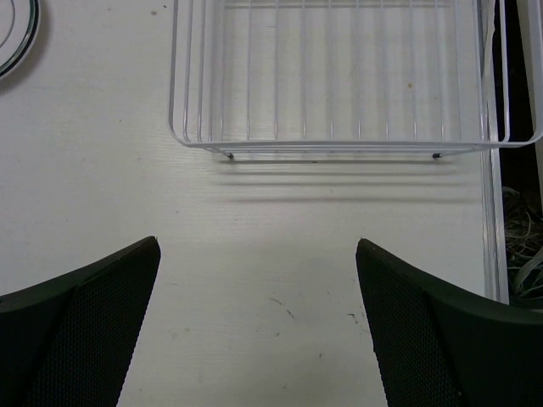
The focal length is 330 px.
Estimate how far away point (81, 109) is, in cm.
39.3
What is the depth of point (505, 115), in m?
0.37
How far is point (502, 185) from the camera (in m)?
0.38
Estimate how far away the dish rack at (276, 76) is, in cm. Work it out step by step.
Real size ≈ 38.8 cm
Opposite edges: (171, 79), (506, 79)
Size in the image = 506 - 171 = 335 px
Distance from the camera = focal length * real size / size in the image = 330 * 38.8 / 335 = 38.2 cm
